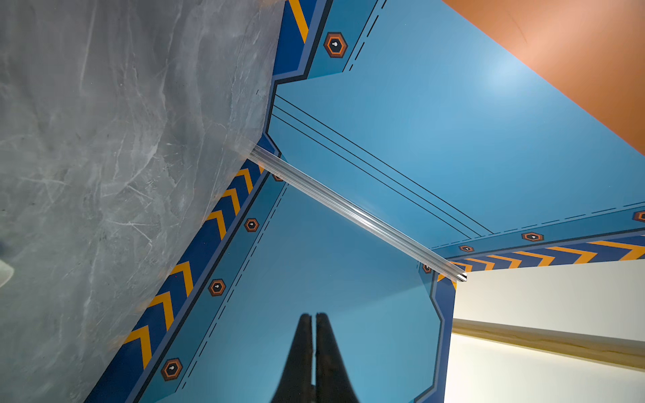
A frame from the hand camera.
Question: Compute the norm of the vector from the surface at (564, 91) to the surface at (497, 128). Report lengths in mm. Reply in plain English.
Answer: The actual distance between the surface at (564, 91) and the surface at (497, 128) is close to 96mm.

Question: Distance from the surface at (71, 271) to the surface at (82, 135), in mm? Reply in plain English.
Answer: A straight line from the surface at (82, 135) to the surface at (71, 271) would be 147mm long.

Question: What distance separates the surface at (287, 150) from the camera, in mm? Reply in plain English.
Answer: The photo places the surface at (287, 150) at a depth of 758mm.

Question: Which lies at a shorter distance from the camera: the surface at (71, 271) or the surface at (481, 142)? Reply in plain English.
Answer: Between the surface at (71, 271) and the surface at (481, 142), the lens is nearest to the surface at (71, 271).

Question: How far away from the viewer does the surface at (564, 91) sit, in mm? Reply in plain English.
Answer: The surface at (564, 91) has a depth from the camera of 342mm.

Question: Give me the range from the camera to the surface at (369, 340). Report lengths in mm. Reply in plain English.
Answer: From the look of it, the surface at (369, 340) is 743mm from the camera.

